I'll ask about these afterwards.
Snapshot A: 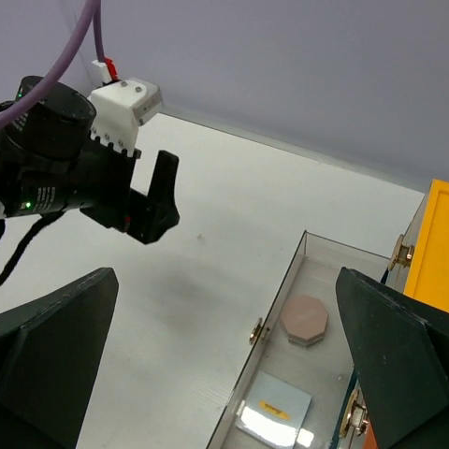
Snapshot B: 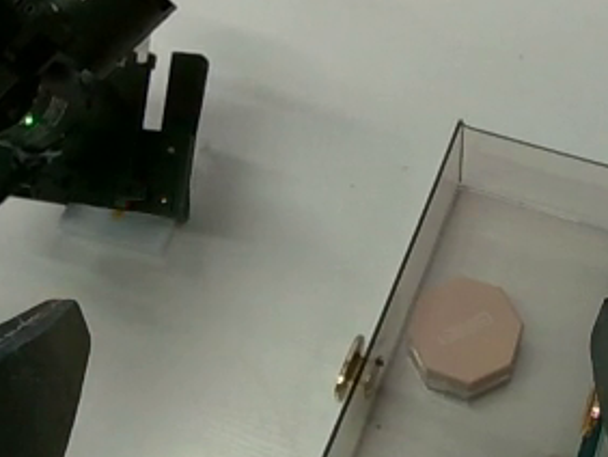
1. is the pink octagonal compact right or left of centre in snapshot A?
Right
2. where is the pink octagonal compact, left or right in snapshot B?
Right
